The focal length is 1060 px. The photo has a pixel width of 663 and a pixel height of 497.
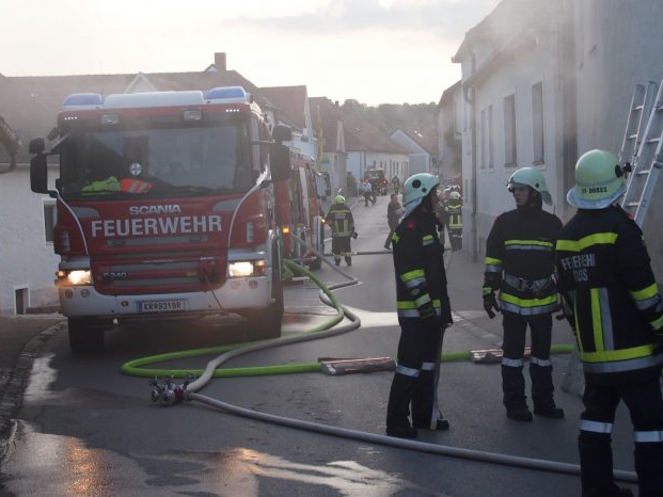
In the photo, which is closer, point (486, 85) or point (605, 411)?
point (605, 411)

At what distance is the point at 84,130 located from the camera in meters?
11.7

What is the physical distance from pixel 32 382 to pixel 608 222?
660 centimetres

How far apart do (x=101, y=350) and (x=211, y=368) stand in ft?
10.0

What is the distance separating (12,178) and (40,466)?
2829cm

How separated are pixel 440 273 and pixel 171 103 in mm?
5352

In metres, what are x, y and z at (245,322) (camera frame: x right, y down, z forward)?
(-1.06, 0.91, 13.01)

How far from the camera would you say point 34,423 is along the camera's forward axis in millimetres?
8099

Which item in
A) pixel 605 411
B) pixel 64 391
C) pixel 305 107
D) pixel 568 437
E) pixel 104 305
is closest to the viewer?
pixel 605 411

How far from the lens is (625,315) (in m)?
5.23

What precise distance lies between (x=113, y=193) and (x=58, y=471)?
5366 millimetres

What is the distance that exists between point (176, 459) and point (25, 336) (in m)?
7.33

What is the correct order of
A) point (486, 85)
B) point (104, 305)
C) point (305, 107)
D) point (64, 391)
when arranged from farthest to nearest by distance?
1. point (305, 107)
2. point (486, 85)
3. point (104, 305)
4. point (64, 391)

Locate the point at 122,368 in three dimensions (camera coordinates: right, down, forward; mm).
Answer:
(-2042, 1172, 10365)

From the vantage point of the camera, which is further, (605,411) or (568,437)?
(568,437)

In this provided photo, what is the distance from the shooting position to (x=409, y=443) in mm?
6718

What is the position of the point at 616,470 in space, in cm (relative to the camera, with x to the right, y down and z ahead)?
(158, 123, 587)

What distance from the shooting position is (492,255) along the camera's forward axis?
25.9 feet

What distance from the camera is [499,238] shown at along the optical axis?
25.8 feet

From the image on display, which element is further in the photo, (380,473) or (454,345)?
(454,345)

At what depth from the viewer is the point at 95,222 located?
1132cm

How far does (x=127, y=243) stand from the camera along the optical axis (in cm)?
1133

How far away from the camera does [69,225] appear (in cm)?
1135
